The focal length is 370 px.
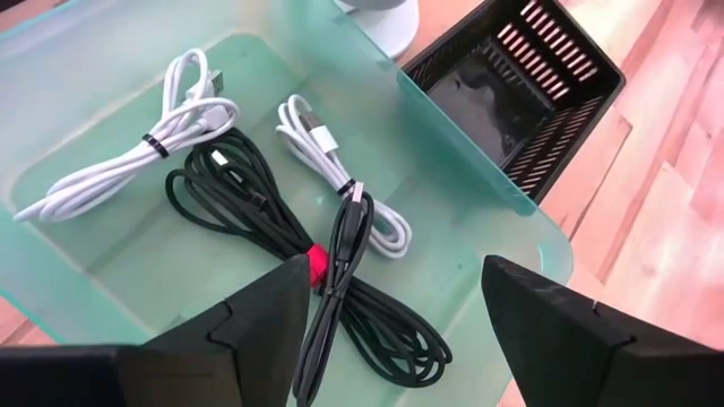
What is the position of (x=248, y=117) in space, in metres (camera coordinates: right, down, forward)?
(-0.074, -0.057, 0.231)

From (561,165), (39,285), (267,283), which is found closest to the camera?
(267,283)

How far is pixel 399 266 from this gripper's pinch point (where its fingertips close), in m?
0.13

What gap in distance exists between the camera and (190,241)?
205 millimetres

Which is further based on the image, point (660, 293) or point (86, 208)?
point (660, 293)

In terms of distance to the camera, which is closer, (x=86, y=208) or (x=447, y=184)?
(x=86, y=208)

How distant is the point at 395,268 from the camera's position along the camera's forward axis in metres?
0.24

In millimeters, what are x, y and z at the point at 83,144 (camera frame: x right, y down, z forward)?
(-155, -35, 199)

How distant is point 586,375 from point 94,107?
25.3 centimetres

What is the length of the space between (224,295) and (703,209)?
1.402 ft

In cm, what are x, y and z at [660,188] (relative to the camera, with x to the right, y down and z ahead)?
(27.2, -1.8, 33.4)

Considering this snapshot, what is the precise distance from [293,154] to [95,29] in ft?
0.44

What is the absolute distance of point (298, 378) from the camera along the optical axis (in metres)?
0.18

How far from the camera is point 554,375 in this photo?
7.3 cm

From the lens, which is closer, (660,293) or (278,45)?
(278,45)

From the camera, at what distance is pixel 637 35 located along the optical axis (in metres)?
0.38

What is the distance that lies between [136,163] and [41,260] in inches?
2.70

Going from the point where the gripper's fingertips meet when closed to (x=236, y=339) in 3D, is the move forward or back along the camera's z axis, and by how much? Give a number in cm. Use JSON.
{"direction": "back", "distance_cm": 5.1}

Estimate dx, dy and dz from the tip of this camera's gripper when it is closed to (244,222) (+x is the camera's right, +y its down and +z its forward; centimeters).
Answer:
(-7.7, -1.1, 9.4)

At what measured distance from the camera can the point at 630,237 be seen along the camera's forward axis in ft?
1.01

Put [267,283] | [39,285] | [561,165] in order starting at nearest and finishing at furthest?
[267,283]
[39,285]
[561,165]

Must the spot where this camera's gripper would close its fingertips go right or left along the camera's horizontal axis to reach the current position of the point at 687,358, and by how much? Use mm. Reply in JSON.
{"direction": "right", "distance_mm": 31}

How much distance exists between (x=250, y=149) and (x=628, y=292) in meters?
0.31

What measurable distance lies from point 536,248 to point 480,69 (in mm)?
149

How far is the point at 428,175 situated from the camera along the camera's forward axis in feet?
0.84

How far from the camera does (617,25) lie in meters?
0.37

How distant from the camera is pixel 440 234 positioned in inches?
9.95
